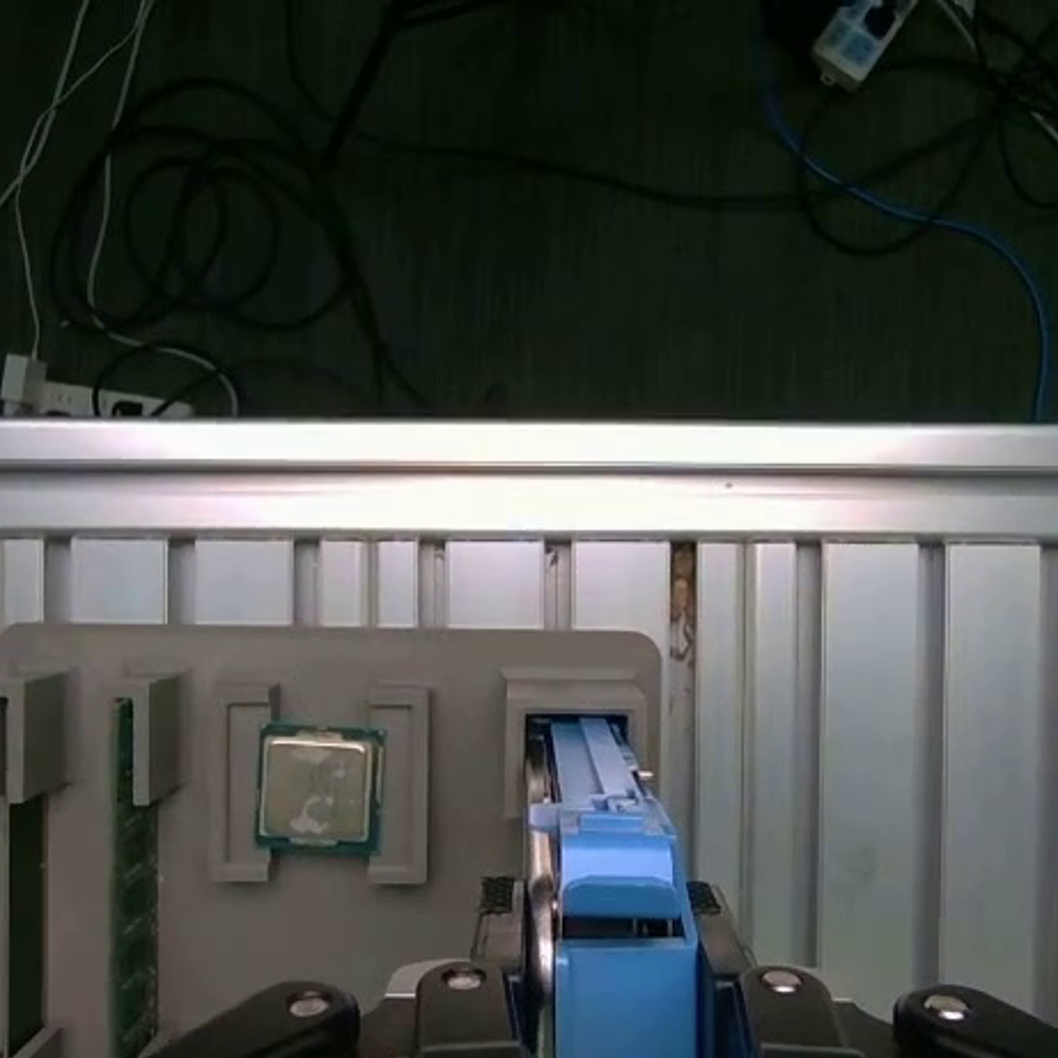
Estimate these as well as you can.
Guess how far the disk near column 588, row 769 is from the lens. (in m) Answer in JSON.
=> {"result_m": 0.191}
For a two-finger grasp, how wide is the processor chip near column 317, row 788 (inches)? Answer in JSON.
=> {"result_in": 1.4}
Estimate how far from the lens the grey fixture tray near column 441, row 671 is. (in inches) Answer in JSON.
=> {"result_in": 11.0}
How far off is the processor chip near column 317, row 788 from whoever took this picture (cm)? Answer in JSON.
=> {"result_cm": 26.8}
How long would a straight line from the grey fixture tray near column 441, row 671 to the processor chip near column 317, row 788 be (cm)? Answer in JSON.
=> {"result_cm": 5.0}
